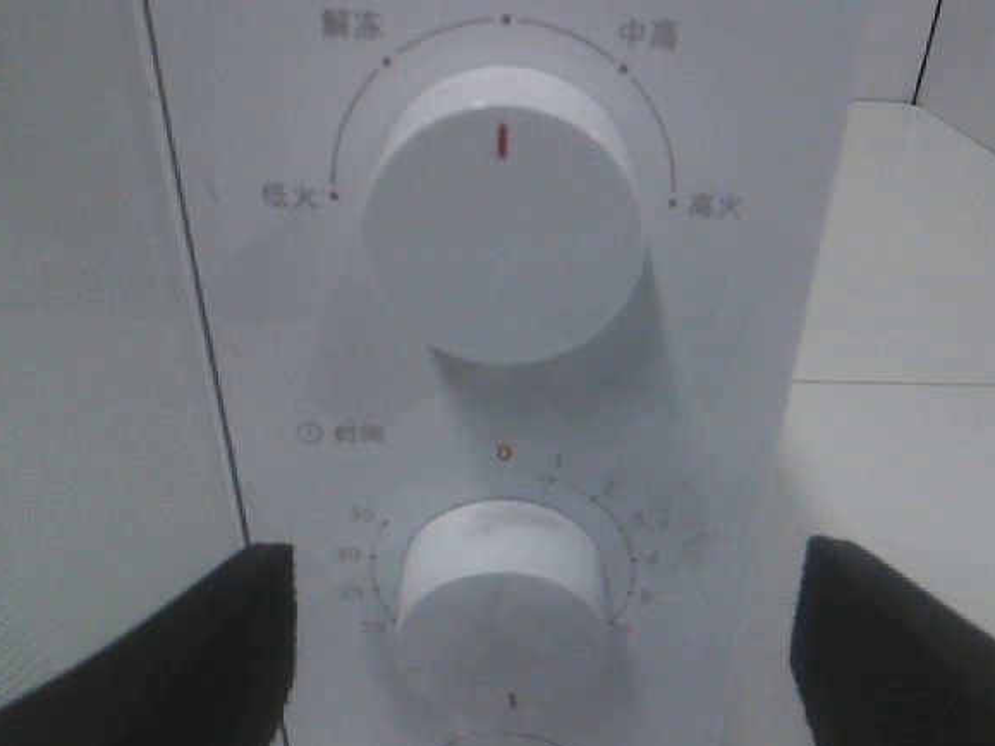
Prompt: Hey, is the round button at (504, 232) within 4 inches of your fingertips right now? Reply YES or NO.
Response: YES

